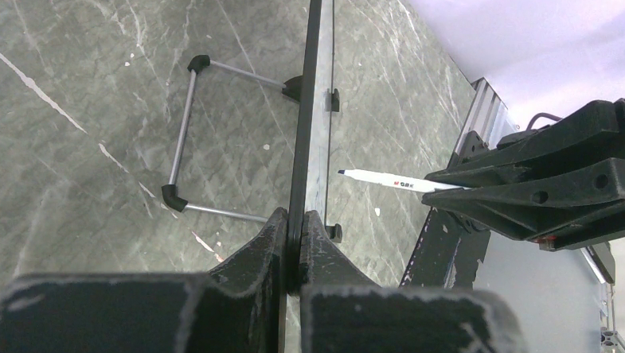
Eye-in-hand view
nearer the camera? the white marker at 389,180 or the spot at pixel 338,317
the spot at pixel 338,317
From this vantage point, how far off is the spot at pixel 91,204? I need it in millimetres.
approximately 250 millimetres
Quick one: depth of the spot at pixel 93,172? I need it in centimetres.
approximately 25.7 centimetres
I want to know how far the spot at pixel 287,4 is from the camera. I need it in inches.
approximately 17.5 inches
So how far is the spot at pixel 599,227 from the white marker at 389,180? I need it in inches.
approximately 5.1 inches
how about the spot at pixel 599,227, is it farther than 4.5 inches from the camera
yes
